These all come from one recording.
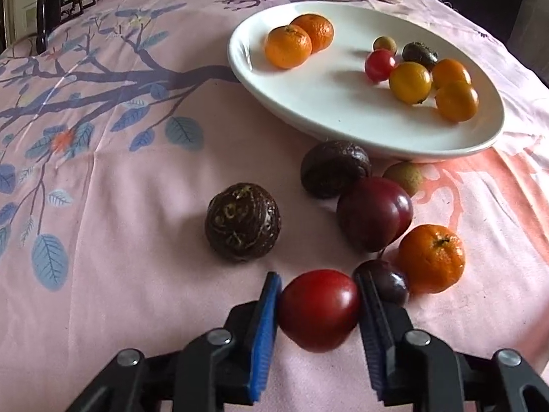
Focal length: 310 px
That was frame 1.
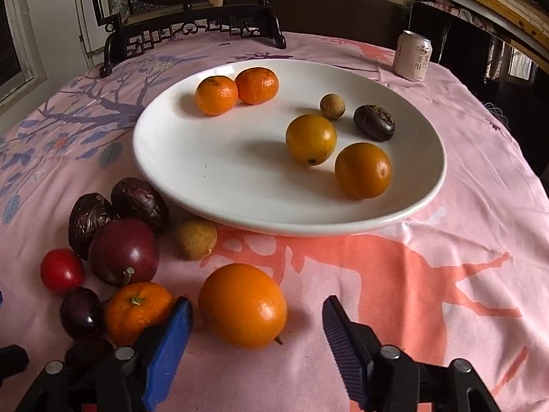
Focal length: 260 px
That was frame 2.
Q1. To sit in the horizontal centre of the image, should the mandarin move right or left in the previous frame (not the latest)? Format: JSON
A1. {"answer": "left"}

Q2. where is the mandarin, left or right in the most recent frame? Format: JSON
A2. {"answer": "left"}

